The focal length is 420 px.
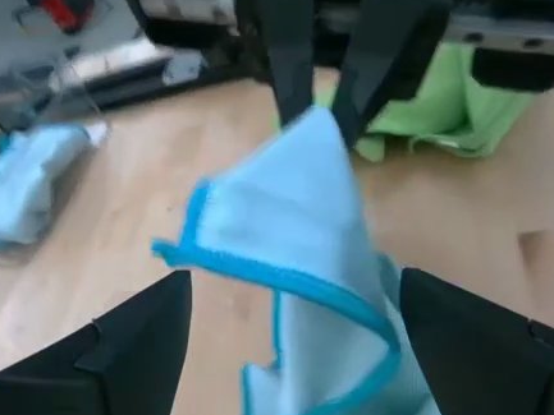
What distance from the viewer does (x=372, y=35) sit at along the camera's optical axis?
144mm

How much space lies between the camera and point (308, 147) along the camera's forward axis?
0.384ft

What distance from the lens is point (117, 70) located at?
2.026 feet

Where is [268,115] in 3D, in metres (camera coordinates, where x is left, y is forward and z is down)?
(0.011, 0.453, -0.100)

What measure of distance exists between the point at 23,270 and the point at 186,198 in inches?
7.93

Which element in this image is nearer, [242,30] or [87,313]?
[242,30]

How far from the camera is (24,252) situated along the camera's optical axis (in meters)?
0.452

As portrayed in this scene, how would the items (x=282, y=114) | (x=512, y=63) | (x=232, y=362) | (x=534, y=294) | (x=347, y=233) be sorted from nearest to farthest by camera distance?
(x=347, y=233) → (x=282, y=114) → (x=512, y=63) → (x=534, y=294) → (x=232, y=362)

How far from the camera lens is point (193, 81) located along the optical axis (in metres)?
0.524

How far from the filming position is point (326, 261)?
10.5cm

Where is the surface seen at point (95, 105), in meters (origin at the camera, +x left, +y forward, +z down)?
(0.254, 0.569, -0.143)

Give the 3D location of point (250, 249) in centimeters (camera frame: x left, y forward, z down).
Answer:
(0.7, 10.2, 1.0)

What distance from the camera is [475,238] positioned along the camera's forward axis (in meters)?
0.291

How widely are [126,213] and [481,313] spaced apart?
0.409 metres

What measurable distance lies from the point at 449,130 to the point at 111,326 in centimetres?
31.8

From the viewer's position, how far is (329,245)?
108 mm

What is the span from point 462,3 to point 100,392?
0.165 m

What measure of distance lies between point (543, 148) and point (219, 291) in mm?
271

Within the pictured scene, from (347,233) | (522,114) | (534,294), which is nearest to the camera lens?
(347,233)

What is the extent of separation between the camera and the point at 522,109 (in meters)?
0.322

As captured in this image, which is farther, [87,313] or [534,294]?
[87,313]

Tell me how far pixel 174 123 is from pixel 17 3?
15.919 feet

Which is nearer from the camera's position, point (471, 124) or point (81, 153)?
point (471, 124)
